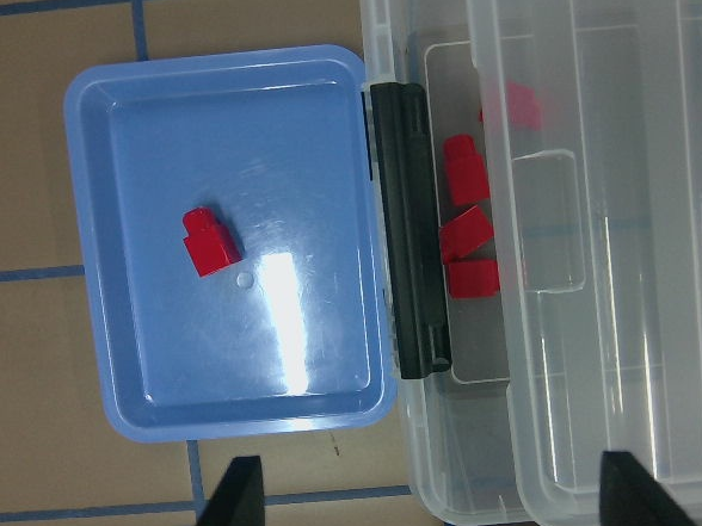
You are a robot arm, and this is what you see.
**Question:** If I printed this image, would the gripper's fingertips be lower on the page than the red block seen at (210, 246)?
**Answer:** Yes.

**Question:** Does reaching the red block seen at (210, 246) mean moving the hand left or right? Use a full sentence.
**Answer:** Measured against the claw, the red block seen at (210, 246) lies left.

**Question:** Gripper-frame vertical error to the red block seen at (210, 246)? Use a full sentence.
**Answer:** The up/down move of the end effector in its own frame that lines it up with the red block seen at (210, 246) is 1.5 inches up.

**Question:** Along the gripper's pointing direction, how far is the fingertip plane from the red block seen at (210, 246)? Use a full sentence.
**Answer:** Along the gripper's pointing direction, the red block seen at (210, 246) lies ahead of the fingertips by 12.8 inches.

